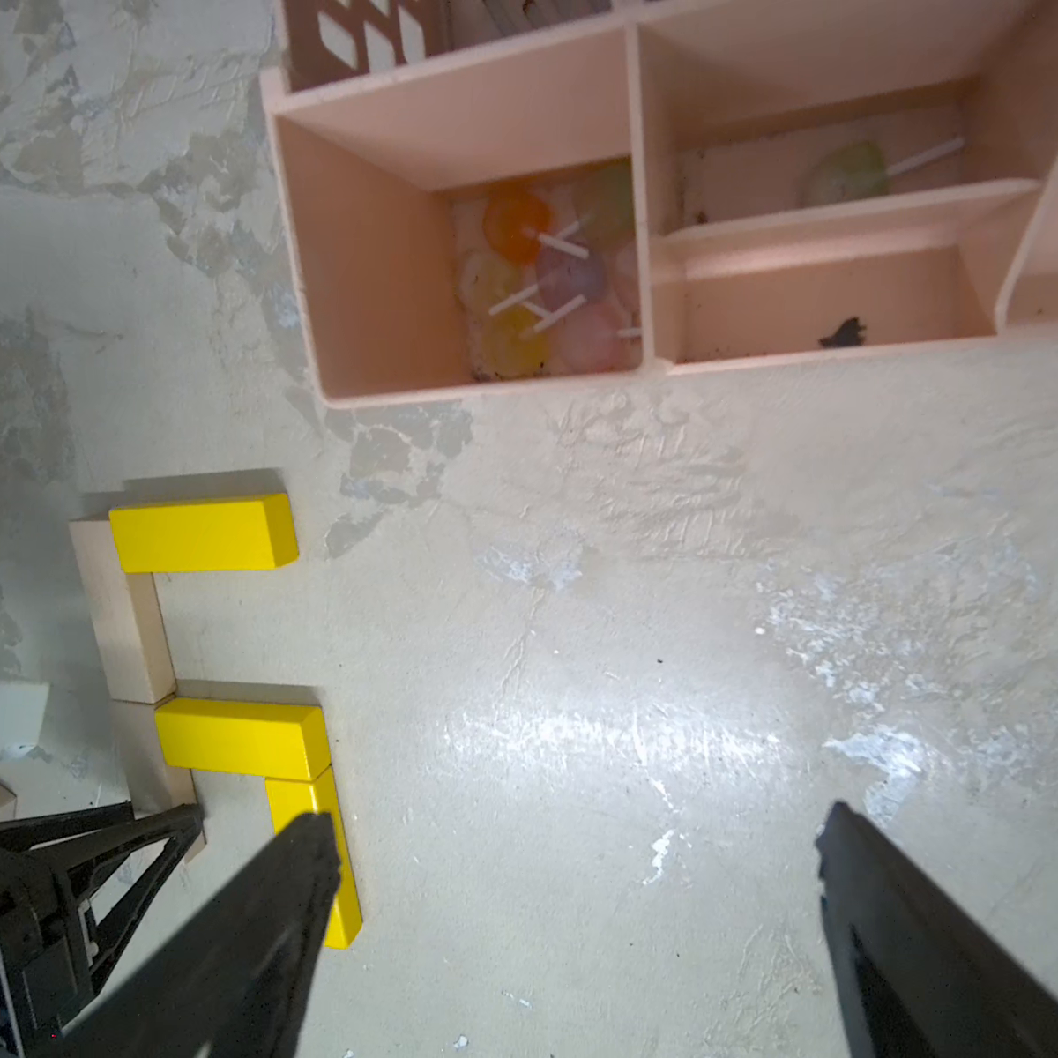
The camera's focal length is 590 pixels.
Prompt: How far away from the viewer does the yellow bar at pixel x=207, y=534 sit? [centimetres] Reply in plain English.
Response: The yellow bar at pixel x=207, y=534 sits 27.1 centimetres from the camera.

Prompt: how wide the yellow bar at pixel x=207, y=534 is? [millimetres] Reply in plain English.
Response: For the yellow bar at pixel x=207, y=534, the width is 30 millimetres.

